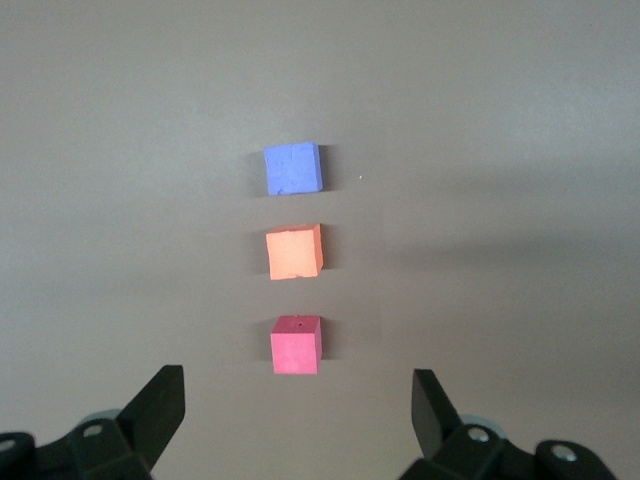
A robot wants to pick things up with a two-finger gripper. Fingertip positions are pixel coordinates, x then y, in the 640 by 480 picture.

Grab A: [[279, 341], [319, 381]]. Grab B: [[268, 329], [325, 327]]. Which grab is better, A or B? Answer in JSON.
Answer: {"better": "B", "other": "finger_hits_object"}

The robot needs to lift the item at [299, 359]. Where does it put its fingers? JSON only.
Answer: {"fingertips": [[270, 325], [322, 362]]}

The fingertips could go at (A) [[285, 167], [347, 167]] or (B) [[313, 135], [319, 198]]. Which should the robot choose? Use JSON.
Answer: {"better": "B", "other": "finger_hits_object"}

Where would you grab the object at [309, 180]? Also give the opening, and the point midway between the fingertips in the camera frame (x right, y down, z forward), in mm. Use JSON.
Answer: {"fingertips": [[264, 171], [327, 166]], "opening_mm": 82, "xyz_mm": [-35, -97, 498]}

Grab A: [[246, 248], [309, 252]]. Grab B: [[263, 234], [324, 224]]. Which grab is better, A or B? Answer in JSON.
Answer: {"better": "B", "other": "finger_hits_object"}

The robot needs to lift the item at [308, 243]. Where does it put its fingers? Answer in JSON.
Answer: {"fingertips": [[266, 251], [326, 247]]}

